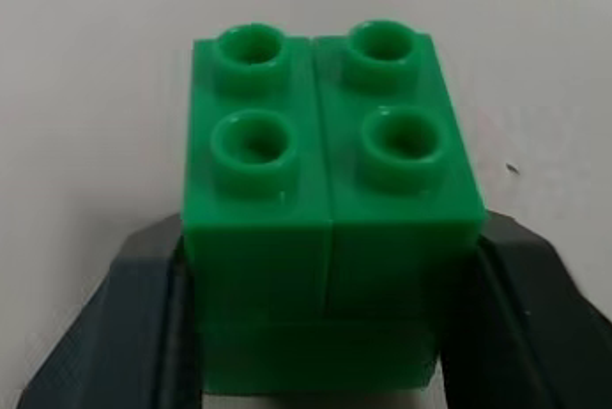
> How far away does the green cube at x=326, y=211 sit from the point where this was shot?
7.4 cm
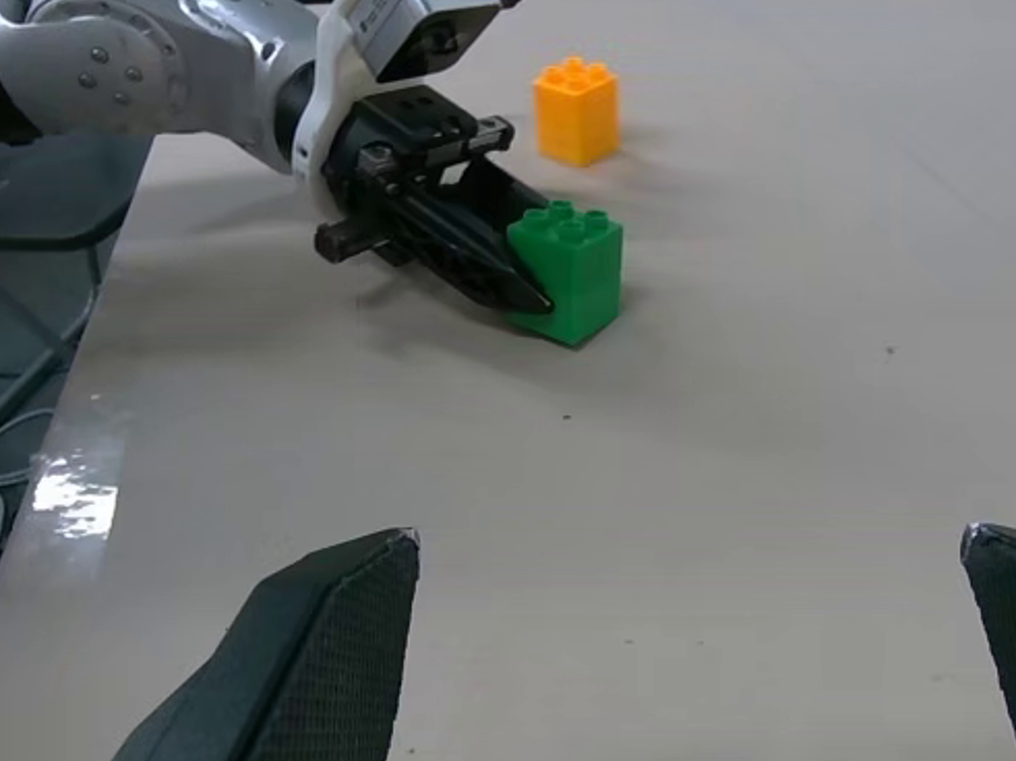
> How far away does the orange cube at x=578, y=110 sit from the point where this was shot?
38.7 cm
